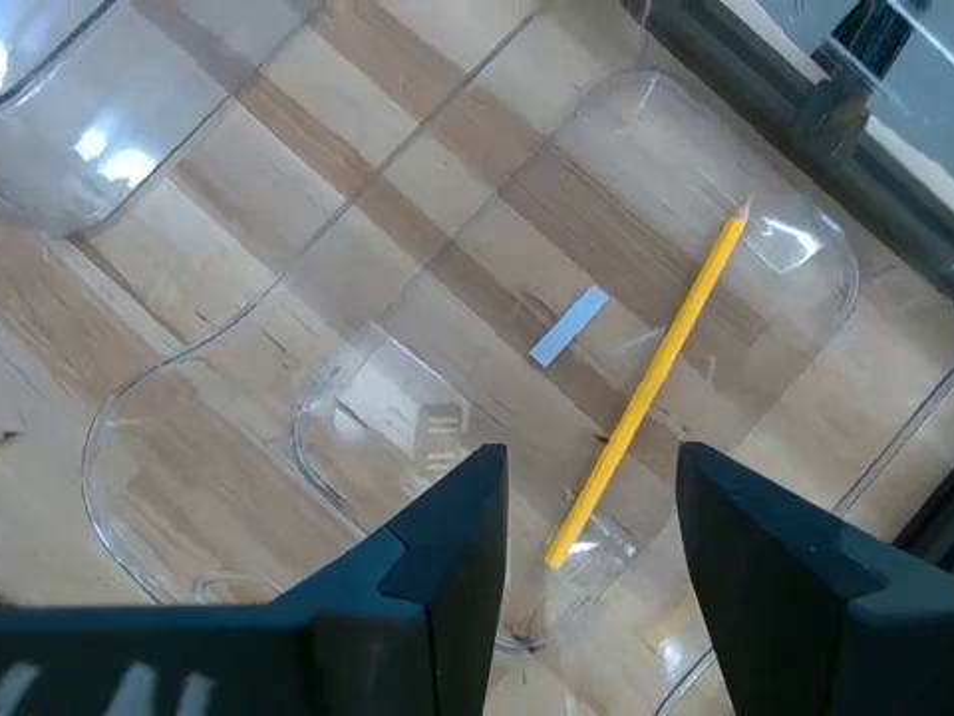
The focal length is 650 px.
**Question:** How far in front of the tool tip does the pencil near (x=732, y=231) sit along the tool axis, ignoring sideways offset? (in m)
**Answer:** 0.183

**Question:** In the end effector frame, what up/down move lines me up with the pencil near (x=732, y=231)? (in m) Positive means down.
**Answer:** -0.010

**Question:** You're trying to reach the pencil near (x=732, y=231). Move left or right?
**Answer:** right

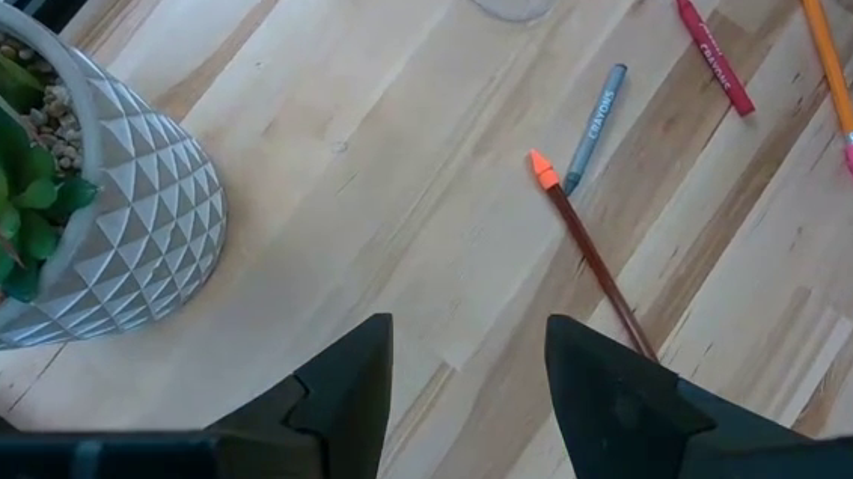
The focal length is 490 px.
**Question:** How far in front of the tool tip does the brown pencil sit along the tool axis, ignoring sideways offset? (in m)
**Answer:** 0.188

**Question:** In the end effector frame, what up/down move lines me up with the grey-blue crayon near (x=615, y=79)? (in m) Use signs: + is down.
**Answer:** -0.055

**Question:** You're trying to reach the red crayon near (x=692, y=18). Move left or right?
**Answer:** right

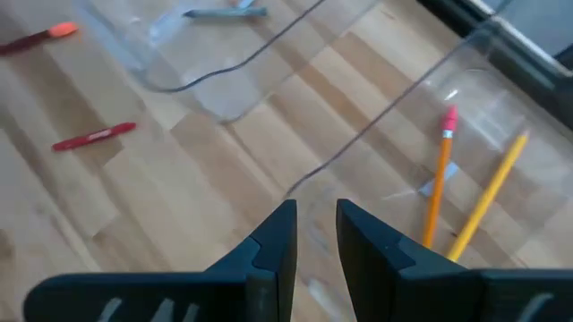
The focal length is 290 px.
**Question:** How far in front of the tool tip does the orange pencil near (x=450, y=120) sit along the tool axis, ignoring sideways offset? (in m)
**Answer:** 0.164

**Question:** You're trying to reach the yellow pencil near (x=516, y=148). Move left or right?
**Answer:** right

